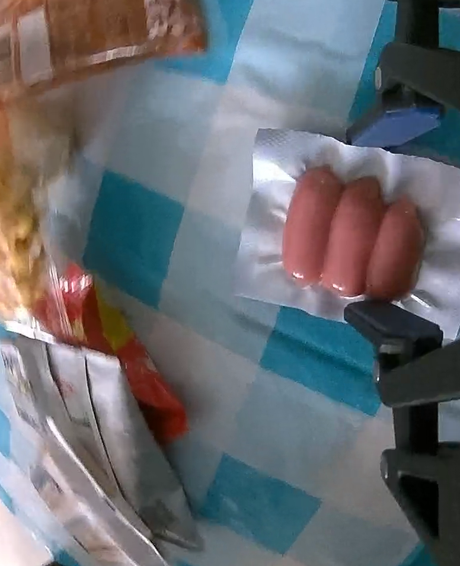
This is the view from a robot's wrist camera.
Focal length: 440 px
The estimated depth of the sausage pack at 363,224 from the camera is 5.2 in.
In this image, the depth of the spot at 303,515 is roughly 8.0 in.
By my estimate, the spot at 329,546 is 7.9 in from the camera.
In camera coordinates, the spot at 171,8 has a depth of 6.6 in.
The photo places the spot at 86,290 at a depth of 7.8 in.
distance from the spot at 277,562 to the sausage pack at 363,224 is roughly 7.9 in
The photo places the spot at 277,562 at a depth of 8.6 in.
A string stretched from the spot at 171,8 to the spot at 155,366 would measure 6.7 in.
